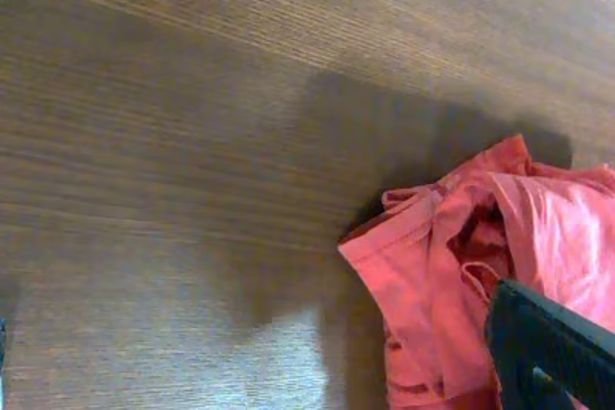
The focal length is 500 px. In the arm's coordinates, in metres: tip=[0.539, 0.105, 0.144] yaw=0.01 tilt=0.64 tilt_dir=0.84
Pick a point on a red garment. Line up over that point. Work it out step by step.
Red garment: at (533, 223)
Spot straight below the gripper: (96, 204)
Gap right in the image ≈ 0.197 m
Gap up in the image ≈ -0.010 m
Image right, in the arm's axes = (cos(yaw), sin(yaw)) = (cos(0.01), sin(0.01)) = (1.000, 0.010)
Image up, in the arm's axes = (-sin(yaw), cos(yaw)) = (-0.010, 1.000)
Move = gap right × image right + gap up × image up = 0.197 × (1.000, 0.010) + (-0.010) × (-0.010, 1.000) = (0.197, -0.008) m
Goal = tip + move = (0.539, 0.105) + (0.197, -0.008) = (0.736, 0.097) m
Length of the move = √(0.197² + (-0.008)²) = 0.197 m
Already lined up (within 0.02 m)? 0.197 ≥ 0.02, so no
